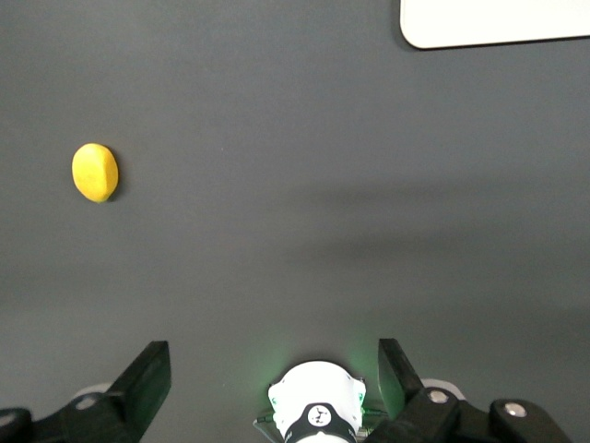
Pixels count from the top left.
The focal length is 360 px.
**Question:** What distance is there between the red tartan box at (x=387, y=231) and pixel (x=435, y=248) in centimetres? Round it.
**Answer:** Not in the image

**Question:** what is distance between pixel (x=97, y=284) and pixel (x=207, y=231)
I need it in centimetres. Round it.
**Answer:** 22 centimeters

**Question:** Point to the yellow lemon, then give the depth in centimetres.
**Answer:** (x=95, y=172), 53 centimeters

